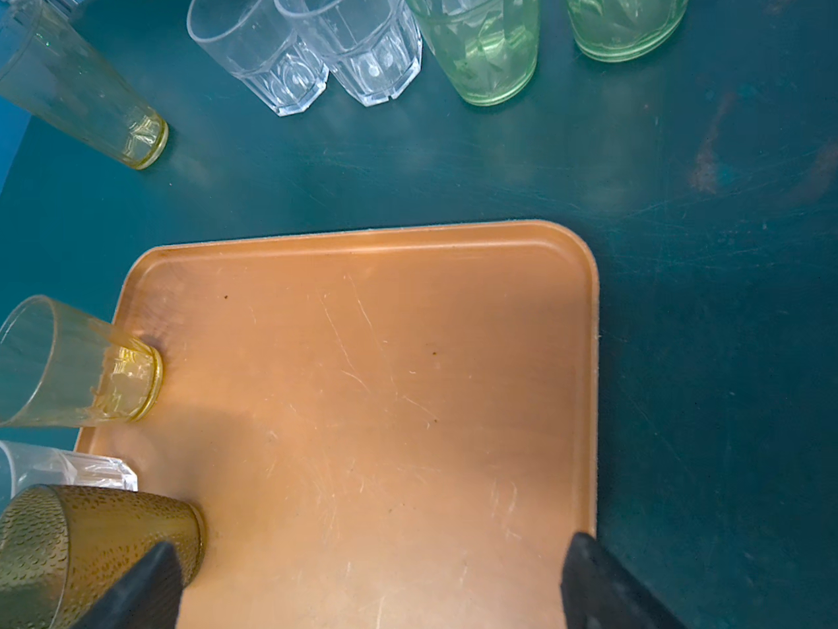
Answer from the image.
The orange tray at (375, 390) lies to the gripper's right.
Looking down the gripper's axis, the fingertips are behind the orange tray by 160 mm.
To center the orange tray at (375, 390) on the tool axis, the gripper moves 13 mm to the right and 76 mm down.
